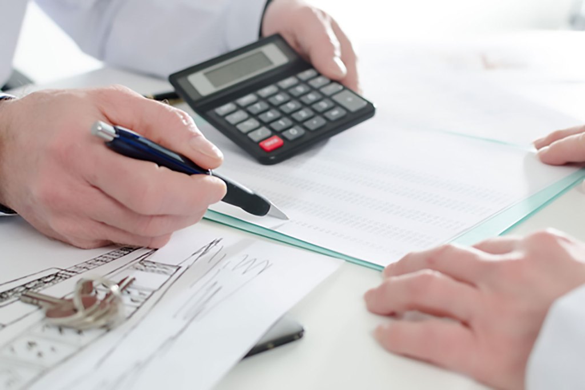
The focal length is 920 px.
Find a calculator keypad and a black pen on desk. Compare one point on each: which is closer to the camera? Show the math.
Calculator keypad: at (290, 110), depth: about 72.6 cm
Black pen on desk: at (180, 164), depth: about 56.0 cm
Compare the depths: 56.0 < 72.6
Closer to the camera: black pen on desk
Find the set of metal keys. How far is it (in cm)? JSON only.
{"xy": [83, 305], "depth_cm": 50.2}
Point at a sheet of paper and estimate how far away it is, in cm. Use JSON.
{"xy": [389, 189], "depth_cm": 64.1}
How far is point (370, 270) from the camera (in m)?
0.557
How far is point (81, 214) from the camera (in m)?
0.571
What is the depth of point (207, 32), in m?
0.901
